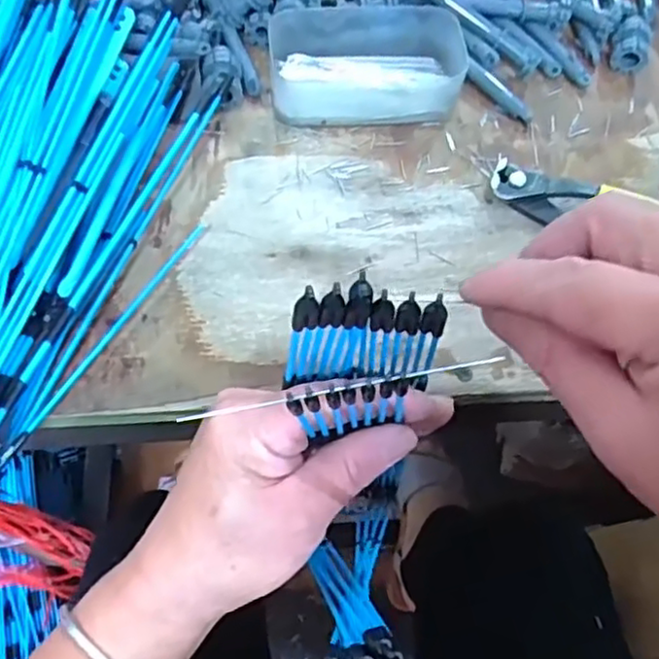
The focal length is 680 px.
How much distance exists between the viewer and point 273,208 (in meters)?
0.40

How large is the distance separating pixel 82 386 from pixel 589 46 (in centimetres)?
39.9

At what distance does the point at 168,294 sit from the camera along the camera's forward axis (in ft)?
1.20

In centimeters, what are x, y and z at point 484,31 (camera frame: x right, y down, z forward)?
(10.1, -19.4, 44.0)

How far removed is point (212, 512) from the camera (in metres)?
0.23

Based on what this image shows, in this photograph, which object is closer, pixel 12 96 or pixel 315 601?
pixel 12 96

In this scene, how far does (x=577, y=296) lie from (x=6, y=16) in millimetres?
344

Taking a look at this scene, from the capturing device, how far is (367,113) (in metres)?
0.42

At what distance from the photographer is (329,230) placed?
391 mm

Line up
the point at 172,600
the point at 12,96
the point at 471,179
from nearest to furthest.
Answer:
the point at 172,600 → the point at 12,96 → the point at 471,179

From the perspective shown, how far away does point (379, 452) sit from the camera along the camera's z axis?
248mm

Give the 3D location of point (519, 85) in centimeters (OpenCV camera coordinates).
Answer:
(12.8, -16.4, 45.4)

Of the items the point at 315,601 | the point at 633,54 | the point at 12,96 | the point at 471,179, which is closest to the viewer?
the point at 12,96

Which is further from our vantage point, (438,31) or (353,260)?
(438,31)

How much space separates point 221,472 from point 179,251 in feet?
0.58

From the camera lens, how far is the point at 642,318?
0.537ft

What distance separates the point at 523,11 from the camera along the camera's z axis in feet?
1.50

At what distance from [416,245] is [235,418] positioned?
194 millimetres

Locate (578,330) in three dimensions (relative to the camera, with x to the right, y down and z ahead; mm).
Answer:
(66, 0, 178)

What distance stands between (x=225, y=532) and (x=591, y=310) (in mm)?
141

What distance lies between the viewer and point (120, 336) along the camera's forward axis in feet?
1.15

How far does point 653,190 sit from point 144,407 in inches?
13.02

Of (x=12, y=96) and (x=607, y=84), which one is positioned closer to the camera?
(x=12, y=96)
